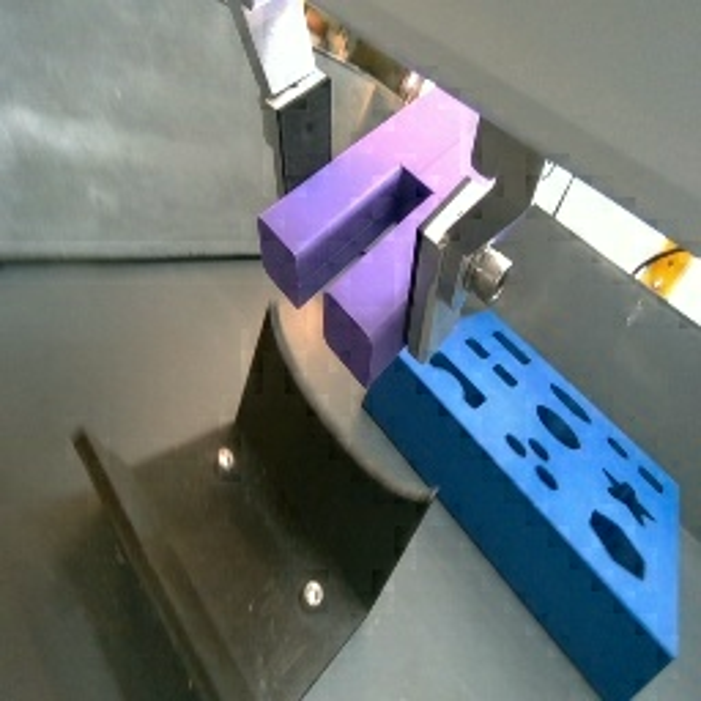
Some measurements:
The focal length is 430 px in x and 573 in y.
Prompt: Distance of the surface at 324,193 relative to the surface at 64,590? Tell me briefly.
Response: Around 16 cm.

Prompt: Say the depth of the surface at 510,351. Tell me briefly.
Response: Looks like 47 cm.

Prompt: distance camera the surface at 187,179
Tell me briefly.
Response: Roughly 39 cm.

